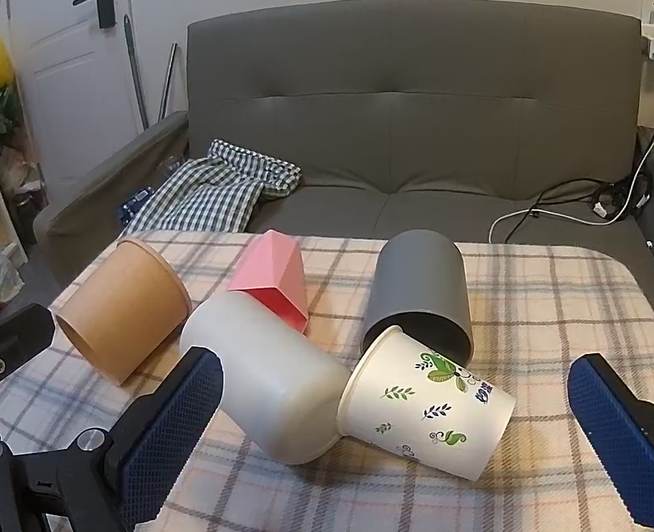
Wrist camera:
> So how far is the surface at (337,141) from the surface at (567,417) (inches)? Leave out the unit.
33.0
> So how far is the surface at (537,346) from the surface at (207,361) (inches)? Leave out the unit.
10.1
> So how far is the surface at (335,519) from the surface at (498,41) (inches)? Leave out the unit.
34.7
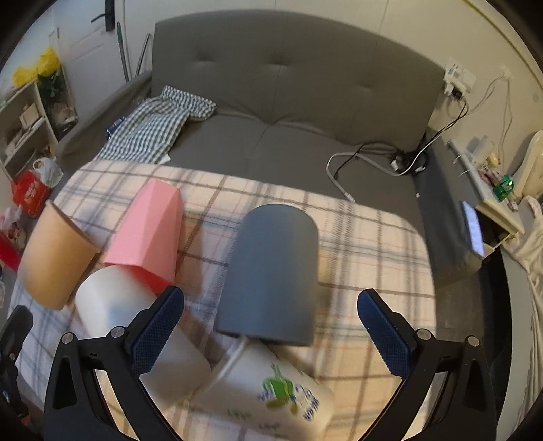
> So how far is the surface at (208,58) from the surface at (347,219) (inches)? Leave out the unit.
30.3
> So how far is the surface at (192,363) from the surface at (334,244) (inches)? Leave out the unit.
7.1
> So how far is the surface at (222,77) from the surface at (199,390) (inches)? Leave out the unit.
33.4
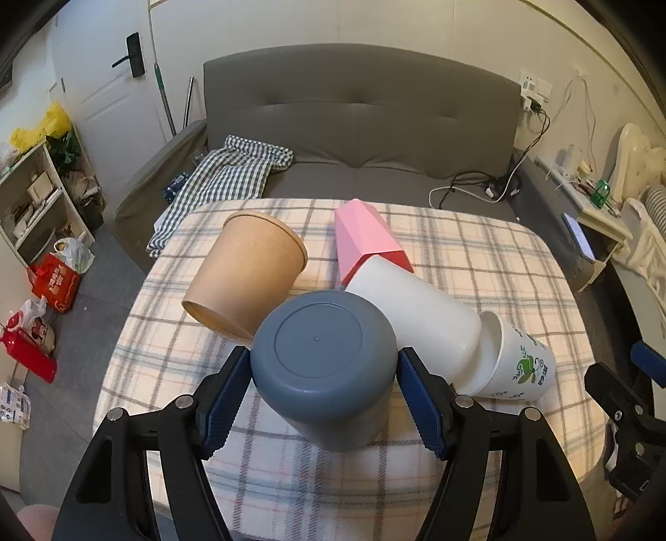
> So how far is the surface at (282,291) from the surface at (393,113) (inches)? Leave out the unit.
30.5
> So how far is the surface at (405,224) from the surface at (341,266) (inches)? Leave out the unit.
5.7
> So how far is the surface at (411,285) from the surface at (143,244) (inches)? Leave out the unit.
31.1
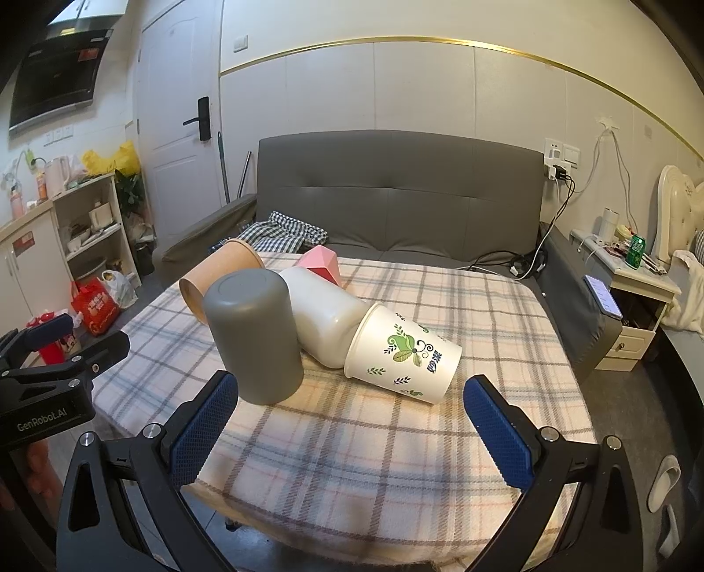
> So how far is the surface at (443,246) from the surface at (203,349) (inches)? Leave out the unit.
33.9
> So how far is the surface at (386,200) from the surface at (450,357) (inches)? Leave out the unit.
33.0
> So how far is the surface at (439,260) from the surface at (147,181) (inches)? Leave out the unit.
77.1
